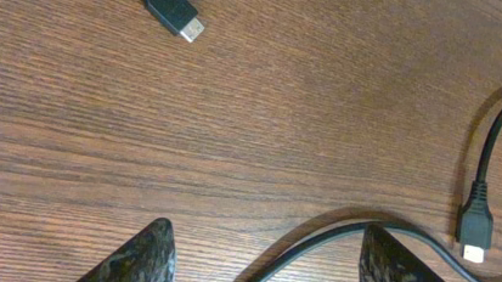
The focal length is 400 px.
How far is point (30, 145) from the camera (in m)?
0.160
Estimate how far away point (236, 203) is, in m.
0.198
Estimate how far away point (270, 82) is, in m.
0.204
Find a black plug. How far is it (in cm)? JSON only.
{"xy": [475, 219], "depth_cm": 25.6}
